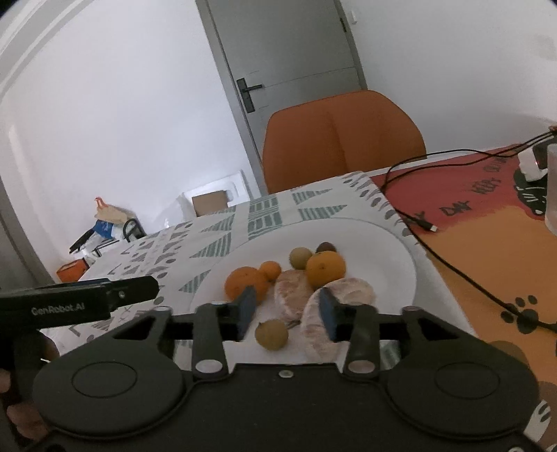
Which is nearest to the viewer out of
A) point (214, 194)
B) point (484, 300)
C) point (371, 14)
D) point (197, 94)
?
point (484, 300)

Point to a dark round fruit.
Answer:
[326,247]

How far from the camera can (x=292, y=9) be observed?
47.36 inches

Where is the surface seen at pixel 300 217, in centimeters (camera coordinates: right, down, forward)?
(2.3, -2.0, 40.0)

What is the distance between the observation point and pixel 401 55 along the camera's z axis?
903 millimetres

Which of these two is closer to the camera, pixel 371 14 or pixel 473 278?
pixel 473 278

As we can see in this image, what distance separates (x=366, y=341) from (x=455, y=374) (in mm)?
28

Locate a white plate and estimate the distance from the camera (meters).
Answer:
[390, 250], 0.224 meters

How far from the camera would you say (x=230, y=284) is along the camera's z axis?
0.809 ft

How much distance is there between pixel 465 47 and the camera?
503 millimetres

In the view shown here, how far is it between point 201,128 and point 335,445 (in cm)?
176.3

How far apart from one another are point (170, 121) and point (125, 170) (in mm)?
521

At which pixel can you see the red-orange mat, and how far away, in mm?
(487, 243), 229 mm

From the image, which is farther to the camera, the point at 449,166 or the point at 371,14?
the point at 371,14

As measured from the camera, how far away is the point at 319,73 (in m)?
1.418

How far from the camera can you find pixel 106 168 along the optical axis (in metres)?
1.607

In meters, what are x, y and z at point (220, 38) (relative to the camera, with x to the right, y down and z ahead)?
(-0.410, -1.208, 1.272)

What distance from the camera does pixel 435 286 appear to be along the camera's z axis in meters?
0.195

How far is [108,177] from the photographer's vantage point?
1641 millimetres

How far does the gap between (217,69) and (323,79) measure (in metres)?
0.673
